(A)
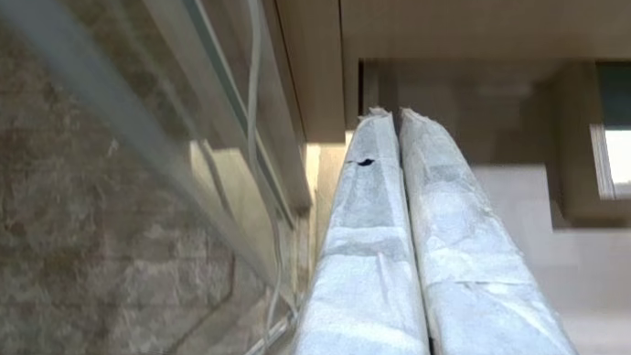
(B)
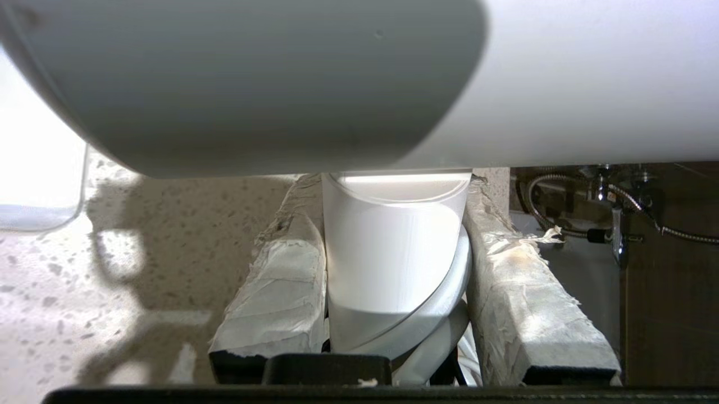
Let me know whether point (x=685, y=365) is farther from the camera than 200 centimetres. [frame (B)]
no
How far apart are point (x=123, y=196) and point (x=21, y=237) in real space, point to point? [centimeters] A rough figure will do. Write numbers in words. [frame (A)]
seventeen centimetres
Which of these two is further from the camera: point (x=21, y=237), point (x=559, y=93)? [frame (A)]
point (x=21, y=237)
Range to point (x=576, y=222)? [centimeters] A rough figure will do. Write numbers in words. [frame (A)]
seventy-four centimetres
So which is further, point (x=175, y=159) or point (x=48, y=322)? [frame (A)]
point (x=48, y=322)
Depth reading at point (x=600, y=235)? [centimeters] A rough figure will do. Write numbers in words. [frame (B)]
sixty-six centimetres
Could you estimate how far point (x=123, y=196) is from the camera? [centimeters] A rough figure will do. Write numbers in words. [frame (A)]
one hundred centimetres
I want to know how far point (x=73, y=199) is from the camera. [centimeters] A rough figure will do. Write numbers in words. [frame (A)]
one hundred centimetres
